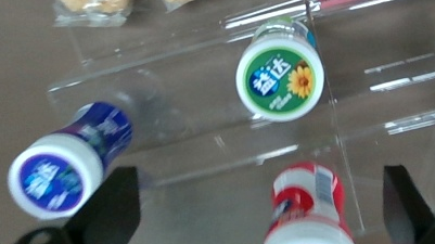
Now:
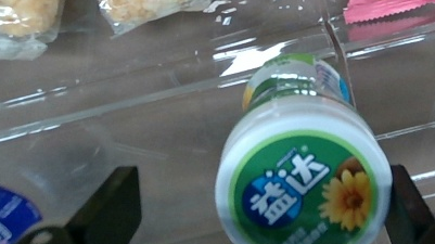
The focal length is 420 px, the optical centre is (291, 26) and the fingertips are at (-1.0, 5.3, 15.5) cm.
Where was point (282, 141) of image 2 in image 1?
[267, 52]
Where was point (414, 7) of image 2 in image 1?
out of view
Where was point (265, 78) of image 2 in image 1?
[263, 29]
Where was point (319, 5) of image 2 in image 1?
out of view
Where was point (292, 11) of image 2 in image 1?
out of view
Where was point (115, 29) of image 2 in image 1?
[168, 7]
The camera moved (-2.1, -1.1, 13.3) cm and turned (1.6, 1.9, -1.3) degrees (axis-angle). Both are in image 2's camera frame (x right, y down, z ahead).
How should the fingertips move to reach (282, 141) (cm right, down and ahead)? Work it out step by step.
Match in image 1: (267, 52)
Lens distortion: small
With the camera's turn undone = (267, 52) rotated by (-1.6, -1.9, 1.3) degrees = (252, 63)
Parallax in y = 63 - 141 = -78 px
Pixels from centre = 63 - 26 = 37 px
Depth = (focal length · move down - pixels from centre · move ahead) / parallax = (420 · (-1.1) - 37 · 13.3) / (-78) = (-462 - 492.1) / (-78) = -954.1 / (-78) = 12.2 cm
Right of the camera = (x - centre x) · depth / focal length = (282 - 291) · 12.2 / 420 = -0.3 cm
Down from the camera = (y - centre y) · depth / focal length = (141 - 26) · 12.2 / 420 = 3.3 cm
From the fingertips = (right, down, depth) - fingertips = (-0.3, 3.3, 12.2) - (-1.0, 5.3, 15.5) = (0.7, -2.0, -3.3) cm
Between the fingers? no
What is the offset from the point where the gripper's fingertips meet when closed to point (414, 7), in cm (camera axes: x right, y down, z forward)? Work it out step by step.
Match in image 1: out of view, so can't triangulate
Estimated depth ≈ 23.2 cm
Right of the camera = (x - centre x) · depth / focal length = (414 - 291) · 23.2 / 420 = 6.8 cm
Down from the camera = (y - centre y) · depth / focal length = (7 - 26) · 23.2 / 420 = -1.0 cm
From the fingertips = (right, down, depth) - fingertips = (6.8, -1.0, 23.2) - (-1.0, 5.3, 15.5) = (7.8, -6.3, 7.7) cm
Between the fingers? no
